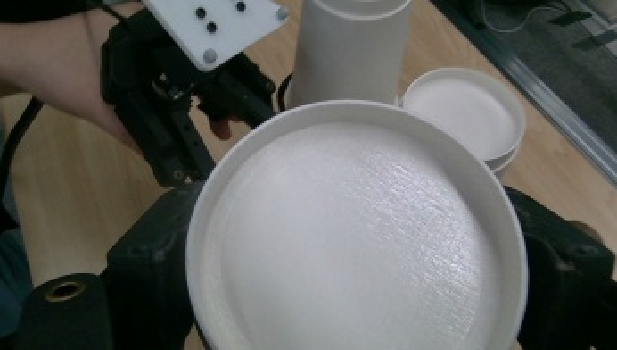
camera to the spot at pixel [243, 277] distance pls
(in millimetres) Roughly is fine. Number only.
74
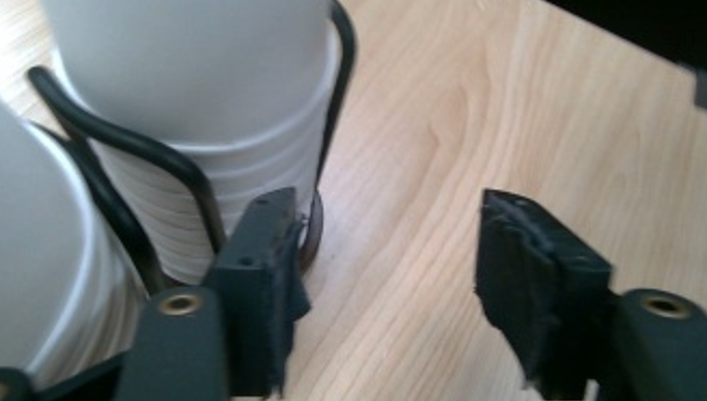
camera to the spot at pixel [54, 87] distance pls
(in millimetres) Roughly is fine. Number only.
126
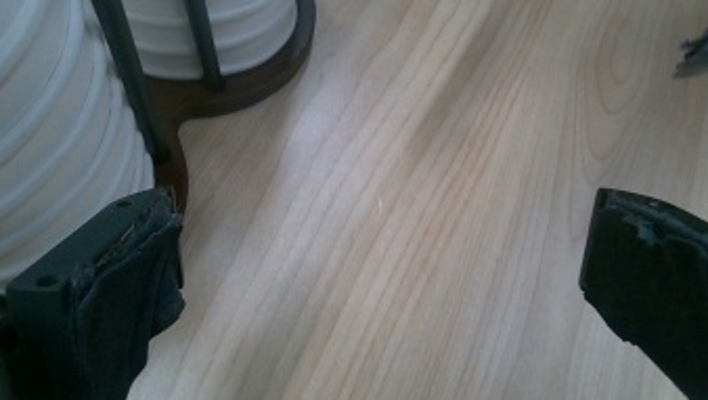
camera to the spot at pixel [248, 93] distance pls
(in millimetres) Roughly is fine. Number only.
184
